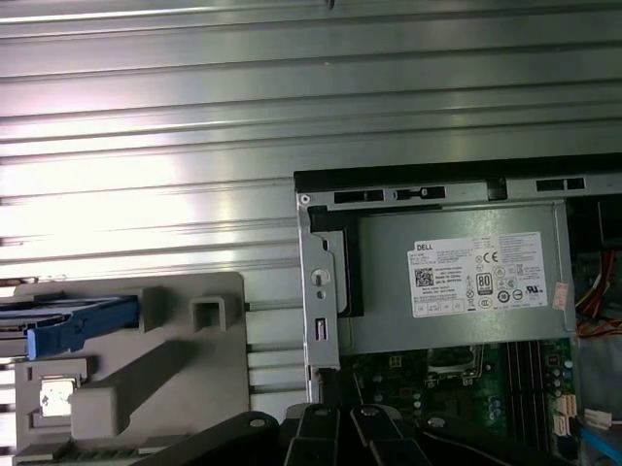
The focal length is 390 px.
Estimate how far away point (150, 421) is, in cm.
35.7
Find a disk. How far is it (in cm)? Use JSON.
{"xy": [58, 315], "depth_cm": 23.7}
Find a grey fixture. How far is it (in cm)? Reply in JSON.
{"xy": [186, 380], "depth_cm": 36.0}
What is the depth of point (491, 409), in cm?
35.1
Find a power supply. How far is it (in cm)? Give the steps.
Pixel: (458, 282)
Edge pixels: (362, 283), (569, 266)
Size in the image = √((569 − 362)² + (283 − 266)²) = 208 px
Physical size ≈ 11.9 cm
Distance = focal length × physical size / size in the image = 390 × 11.9 / 208 = 22.3 cm
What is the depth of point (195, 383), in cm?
36.0
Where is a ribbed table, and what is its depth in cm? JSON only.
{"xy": [147, 147], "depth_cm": 37.5}
